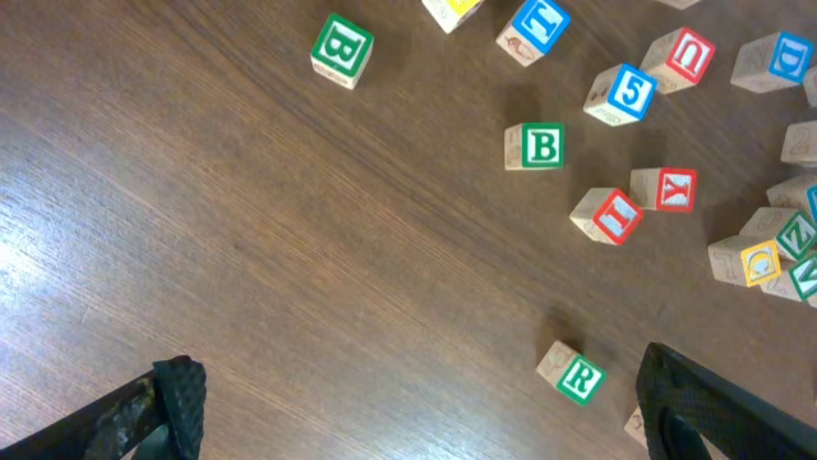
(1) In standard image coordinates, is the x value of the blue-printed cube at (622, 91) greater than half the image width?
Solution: yes
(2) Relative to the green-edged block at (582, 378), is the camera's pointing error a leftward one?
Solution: yes
